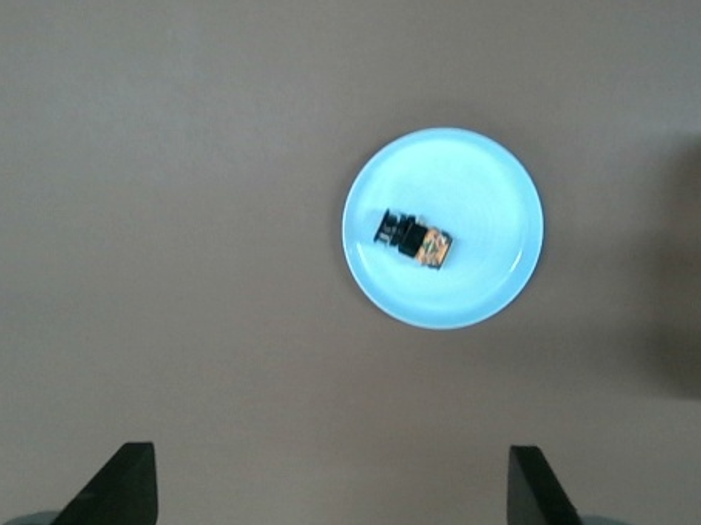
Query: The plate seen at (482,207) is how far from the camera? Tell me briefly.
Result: 56.5 centimeters.
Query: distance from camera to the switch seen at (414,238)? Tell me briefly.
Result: I'd say 54.3 centimeters.
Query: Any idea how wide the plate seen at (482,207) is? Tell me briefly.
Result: 18.6 centimeters or so.
